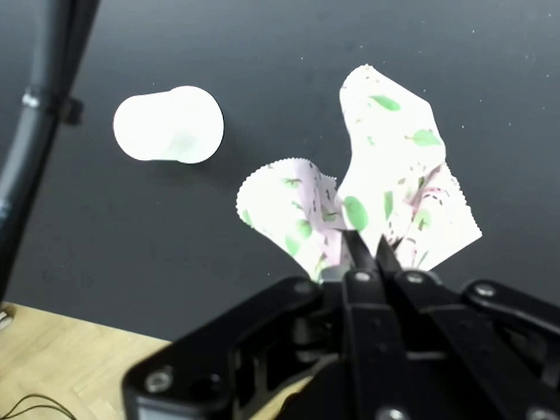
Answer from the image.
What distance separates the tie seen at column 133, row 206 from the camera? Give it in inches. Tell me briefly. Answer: No tie in view, so I can't say.
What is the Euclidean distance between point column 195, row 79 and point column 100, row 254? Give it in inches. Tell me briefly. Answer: The real-world distance between point column 195, row 79 and point column 100, row 254 is approximately 10.8 inches.
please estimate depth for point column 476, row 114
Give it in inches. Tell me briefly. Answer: Along the camera's viewing axis, point column 476, row 114 is 17.7 inches out.
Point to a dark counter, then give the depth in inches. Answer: column 274, row 65, 19.0 inches
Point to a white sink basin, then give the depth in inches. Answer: This photo doesn't show any white sink basin.
